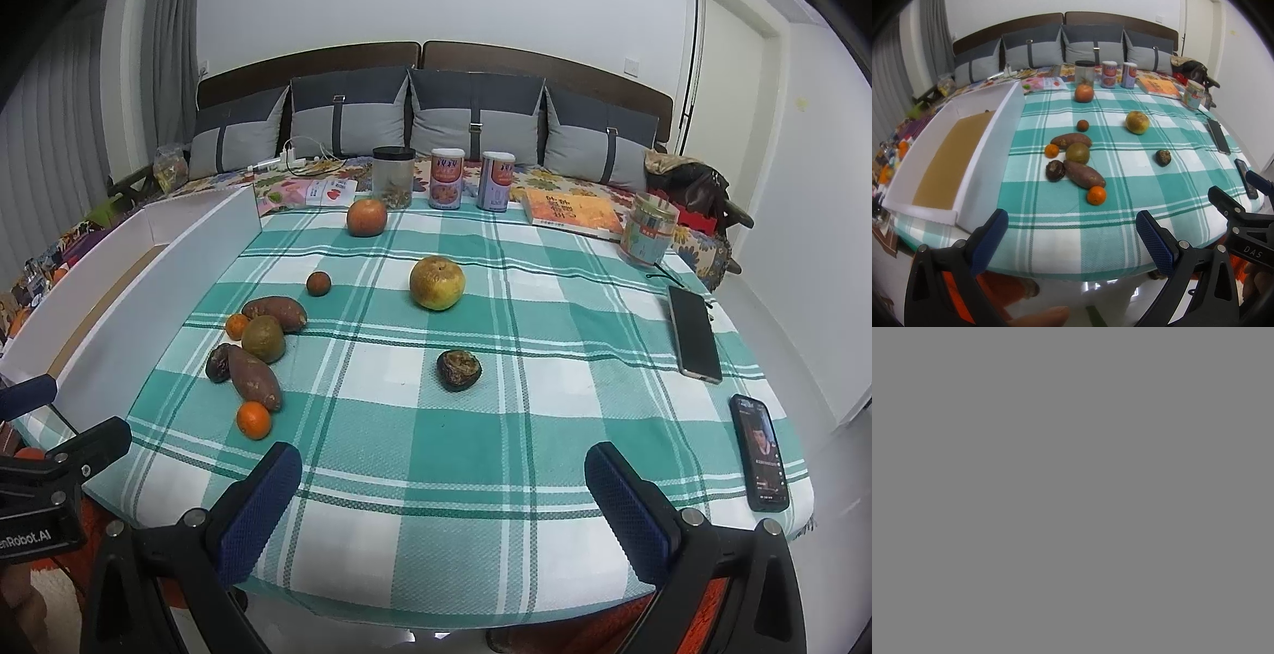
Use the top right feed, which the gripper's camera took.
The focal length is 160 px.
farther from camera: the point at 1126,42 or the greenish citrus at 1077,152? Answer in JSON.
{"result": "point at 1126,42"}
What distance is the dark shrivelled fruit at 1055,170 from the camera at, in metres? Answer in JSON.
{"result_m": 0.292}
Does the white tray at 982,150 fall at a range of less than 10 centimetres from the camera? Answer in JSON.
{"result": false}
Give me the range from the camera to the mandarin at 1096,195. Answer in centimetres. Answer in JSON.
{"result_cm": 24.9}
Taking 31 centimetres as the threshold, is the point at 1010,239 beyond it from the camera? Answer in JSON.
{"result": false}
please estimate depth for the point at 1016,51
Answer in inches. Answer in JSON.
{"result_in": 41.5}
